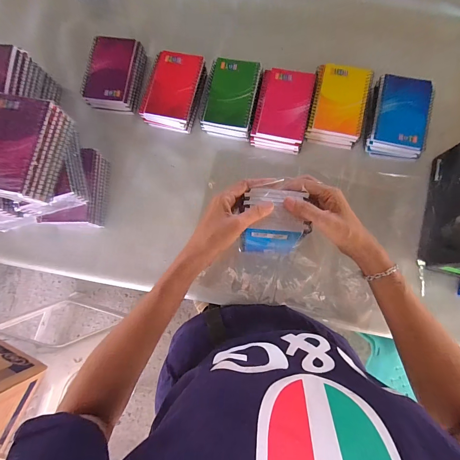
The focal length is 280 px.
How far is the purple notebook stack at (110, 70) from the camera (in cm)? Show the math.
Endpoints: (122, 38), (107, 110)
Actual size ≈ 14.4 cm
Size in the image = √((122 − 107)² + (110 − 38)²) = 74 px
Depth = focal length × actual size ÷ size in the image = 280 × 14.4 ÷ 74 = 54.5 cm
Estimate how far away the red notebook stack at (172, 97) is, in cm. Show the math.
Endpoints: (184, 53), (163, 128)
Actual size ≈ 14.7 cm
Size in the image = √((184 − 163)² + (128 − 53)²) = 78 px
Depth = focal length × actual size ÷ size in the image = 280 × 14.7 ÷ 78 = 52.8 cm
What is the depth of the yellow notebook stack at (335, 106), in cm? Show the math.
Endpoints: (346, 65), (332, 146)
Actual size ≈ 15.1 cm
Size in the image = √((346 − 332)² + (146 − 65)²) = 82 px
Depth = focal length × actual size ÷ size in the image = 280 × 15.1 ÷ 82 = 51.6 cm
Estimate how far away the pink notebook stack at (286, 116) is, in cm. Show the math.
Endpoints: (290, 70), (274, 150)
Actual size ≈ 15.1 cm
Size in the image = √((290 − 274)² + (150 − 70)²) = 82 px
Depth = focal length × actual size ÷ size in the image = 280 × 15.1 ÷ 82 = 51.6 cm
